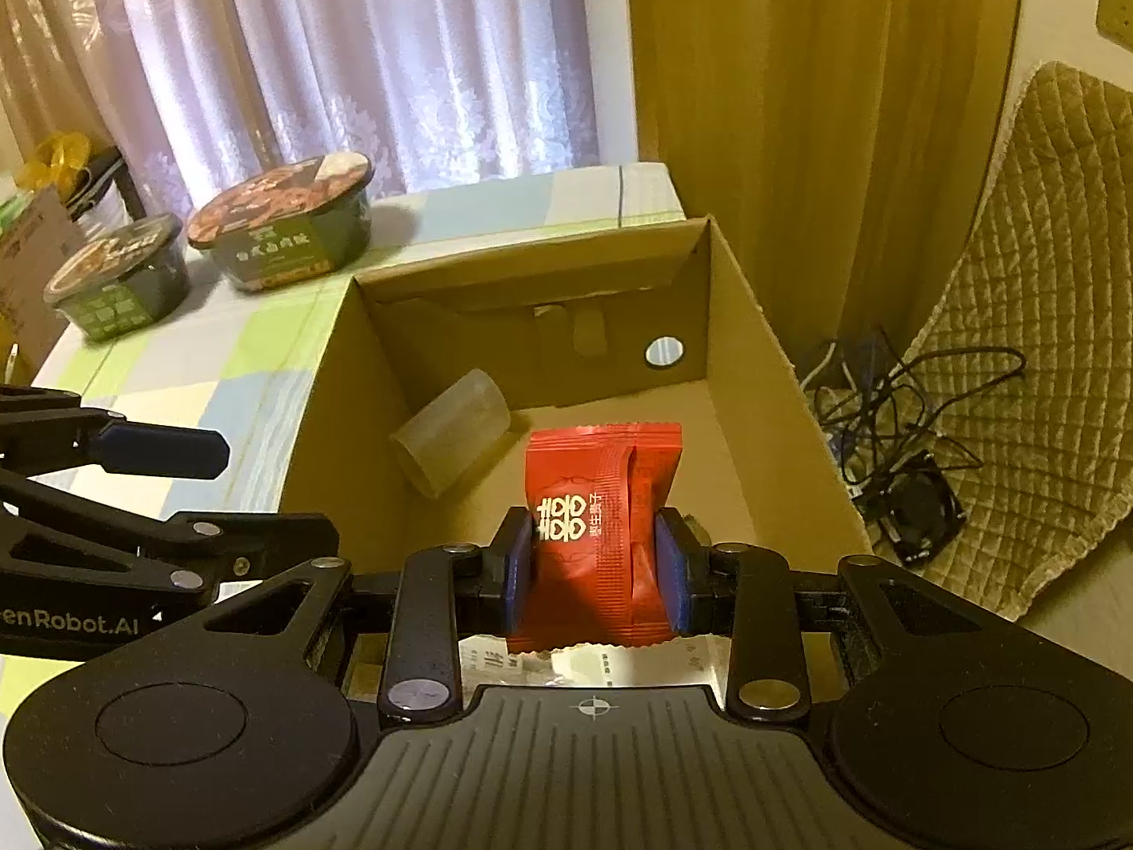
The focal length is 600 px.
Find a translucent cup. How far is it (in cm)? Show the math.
Position in the image: (455, 434)
Edge pixels: (404, 473), (501, 394)
Span in pixels = sqrt((501 - 404)^2 + (473 - 394)^2) = 125 px
True span ≈ 8.0 cm
Distance = focal length * true span / span in pixels = 600 * 8.0 / 125 = 38.4 cm
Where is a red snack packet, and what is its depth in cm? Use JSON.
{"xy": [599, 538], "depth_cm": 14.0}
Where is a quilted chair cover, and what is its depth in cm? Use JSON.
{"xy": [1075, 322], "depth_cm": 46.9}
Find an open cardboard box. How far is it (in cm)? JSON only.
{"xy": [331, 402], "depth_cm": 28.0}
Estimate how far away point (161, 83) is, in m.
1.099
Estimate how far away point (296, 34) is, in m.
1.145
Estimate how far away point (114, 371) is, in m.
0.494
